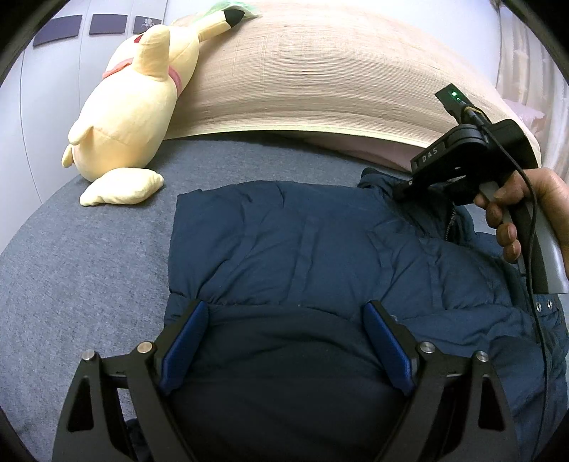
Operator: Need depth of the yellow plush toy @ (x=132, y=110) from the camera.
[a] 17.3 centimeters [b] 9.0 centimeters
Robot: [a] 17.3 centimeters
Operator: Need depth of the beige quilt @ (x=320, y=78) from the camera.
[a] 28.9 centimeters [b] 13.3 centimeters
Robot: [a] 28.9 centimeters
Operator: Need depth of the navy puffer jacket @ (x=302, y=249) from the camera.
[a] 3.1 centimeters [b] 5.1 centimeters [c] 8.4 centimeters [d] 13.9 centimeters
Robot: [d] 13.9 centimeters
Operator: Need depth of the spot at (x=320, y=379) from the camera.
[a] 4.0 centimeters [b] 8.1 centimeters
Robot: [b] 8.1 centimeters
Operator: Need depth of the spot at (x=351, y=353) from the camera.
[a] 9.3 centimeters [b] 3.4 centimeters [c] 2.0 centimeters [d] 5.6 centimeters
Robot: [a] 9.3 centimeters
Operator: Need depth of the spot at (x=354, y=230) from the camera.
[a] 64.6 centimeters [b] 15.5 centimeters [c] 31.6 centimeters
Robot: [b] 15.5 centimeters
